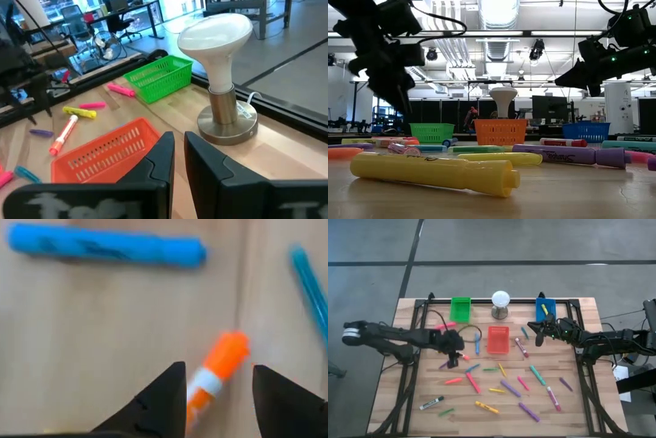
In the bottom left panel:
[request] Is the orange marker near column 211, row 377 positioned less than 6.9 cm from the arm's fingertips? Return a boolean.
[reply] true
